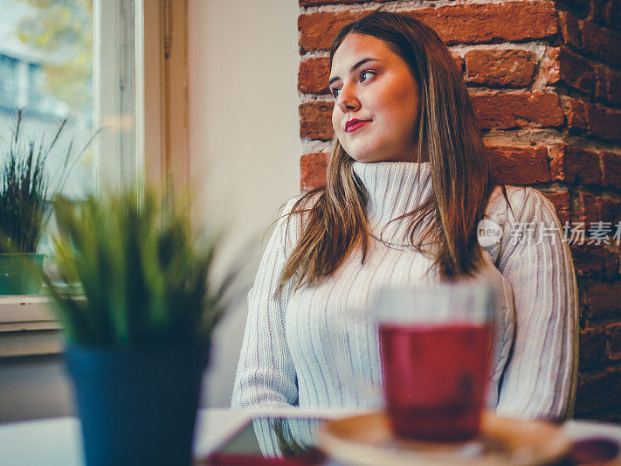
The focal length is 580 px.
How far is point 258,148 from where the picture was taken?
5.02 feet

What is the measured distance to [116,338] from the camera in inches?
15.6

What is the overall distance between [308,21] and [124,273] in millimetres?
1130

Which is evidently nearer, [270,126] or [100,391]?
[100,391]

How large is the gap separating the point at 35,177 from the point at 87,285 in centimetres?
111

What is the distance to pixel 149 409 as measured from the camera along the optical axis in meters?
0.40

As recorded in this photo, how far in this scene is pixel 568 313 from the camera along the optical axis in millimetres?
991

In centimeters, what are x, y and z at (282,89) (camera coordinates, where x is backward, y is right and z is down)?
(-152, -7, -38)

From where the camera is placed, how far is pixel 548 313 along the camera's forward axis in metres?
0.97

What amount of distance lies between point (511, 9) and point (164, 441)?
3.90 ft

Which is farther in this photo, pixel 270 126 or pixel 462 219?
pixel 270 126

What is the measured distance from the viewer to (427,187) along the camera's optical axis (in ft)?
3.94

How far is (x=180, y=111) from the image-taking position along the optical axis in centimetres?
157

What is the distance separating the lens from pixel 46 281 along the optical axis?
41 centimetres

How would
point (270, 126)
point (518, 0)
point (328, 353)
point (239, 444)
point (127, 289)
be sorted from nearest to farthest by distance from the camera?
point (127, 289) → point (239, 444) → point (328, 353) → point (518, 0) → point (270, 126)

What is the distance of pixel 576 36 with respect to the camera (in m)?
1.29

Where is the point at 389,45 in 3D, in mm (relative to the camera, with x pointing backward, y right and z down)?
(-1208, 165, -391)

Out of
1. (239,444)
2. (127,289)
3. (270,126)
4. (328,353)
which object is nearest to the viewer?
(127,289)

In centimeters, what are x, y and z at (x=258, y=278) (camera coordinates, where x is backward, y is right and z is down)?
(-120, -11, 9)

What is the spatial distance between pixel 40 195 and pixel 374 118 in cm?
81

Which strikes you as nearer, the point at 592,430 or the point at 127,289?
the point at 127,289

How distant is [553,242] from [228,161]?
857 mm

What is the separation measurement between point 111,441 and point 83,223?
0.15 metres
